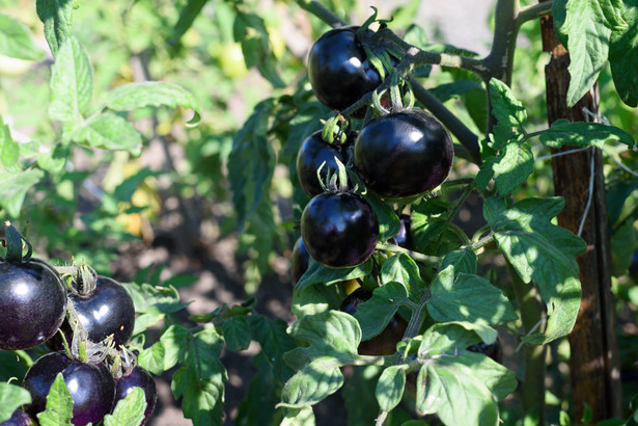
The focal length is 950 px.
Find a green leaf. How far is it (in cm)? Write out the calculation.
Location: (541, 255)
Opposite edges: (516, 204), (573, 326)
Size in pixels = √((573 - 516)² + (326 - 204)²) = 135 px
Real size ≈ 7.3 cm
Depth = focal length · real size / size in pixels = 950 · 7.3 / 135 = 51.4 cm
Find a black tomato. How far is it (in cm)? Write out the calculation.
Location: (404, 154)
Opposite edges: (354, 162), (452, 145)
Size in pixels = √((452 - 354)² + (162 - 145)²) = 99 px
Real size ≈ 5.3 cm
Depth = focal length · real size / size in pixels = 950 · 5.3 / 99 = 50.9 cm
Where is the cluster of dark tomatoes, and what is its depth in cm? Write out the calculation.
Location: (369, 163)
Opposite edges: (357, 29), (360, 350)
Size in pixels = √((360 - 357)² + (350 - 29)²) = 321 px
Real size ≈ 17.3 cm
Depth = focal length · real size / size in pixels = 950 · 17.3 / 321 = 51.2 cm
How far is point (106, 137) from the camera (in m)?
0.567
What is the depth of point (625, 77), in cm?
52.4
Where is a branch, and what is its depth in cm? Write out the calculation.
Location: (448, 120)
Opposite edges: (410, 78), (480, 163)
Size in pixels = √((480 - 410)² + (163 - 78)²) = 110 px
Real size ≈ 7.2 cm
Depth = focal length · real size / size in pixels = 950 · 7.2 / 110 = 62.2 cm
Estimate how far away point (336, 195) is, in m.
0.507
